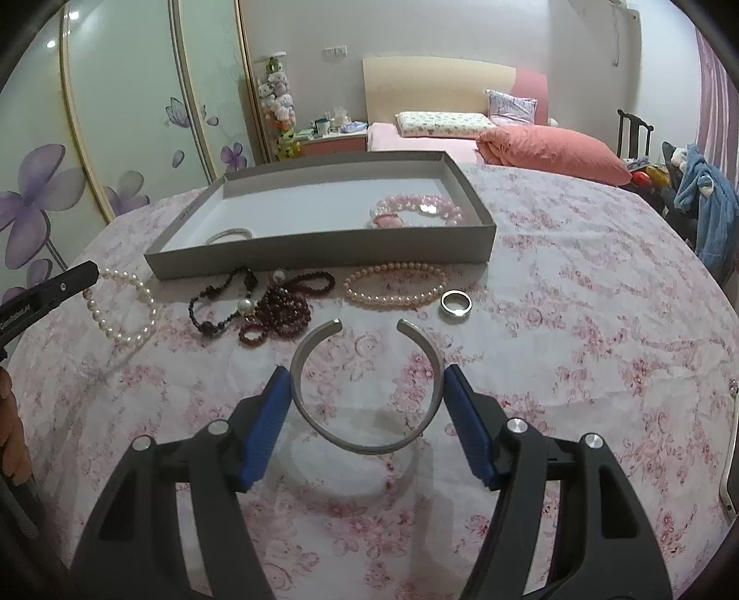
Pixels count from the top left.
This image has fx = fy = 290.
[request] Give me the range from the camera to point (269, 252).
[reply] Approx. 0.213 m
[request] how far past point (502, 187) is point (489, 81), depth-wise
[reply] Approx. 1.187 m
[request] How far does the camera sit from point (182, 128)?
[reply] Approx. 1.041 m
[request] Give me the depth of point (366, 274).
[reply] Approx. 0.216 m
